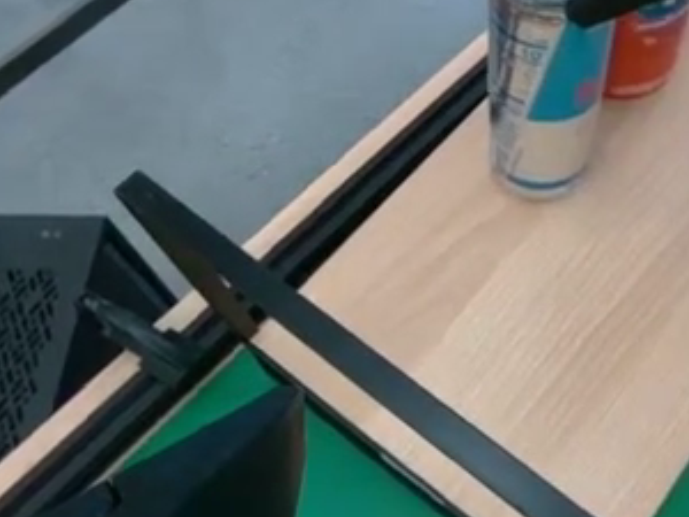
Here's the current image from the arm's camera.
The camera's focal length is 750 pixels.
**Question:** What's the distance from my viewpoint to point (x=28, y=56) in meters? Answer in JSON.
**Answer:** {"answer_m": 1.87}

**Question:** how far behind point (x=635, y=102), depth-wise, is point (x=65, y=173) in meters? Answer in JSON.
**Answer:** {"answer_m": 1.24}

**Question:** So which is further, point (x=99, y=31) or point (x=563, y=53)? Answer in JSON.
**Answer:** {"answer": "point (x=99, y=31)"}

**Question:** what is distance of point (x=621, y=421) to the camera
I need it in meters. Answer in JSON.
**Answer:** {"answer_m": 0.33}

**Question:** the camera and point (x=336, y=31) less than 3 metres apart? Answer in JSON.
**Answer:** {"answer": true}

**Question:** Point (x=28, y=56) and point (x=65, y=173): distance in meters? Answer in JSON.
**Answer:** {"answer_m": 0.39}

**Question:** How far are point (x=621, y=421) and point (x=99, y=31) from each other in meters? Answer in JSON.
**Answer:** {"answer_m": 1.80}

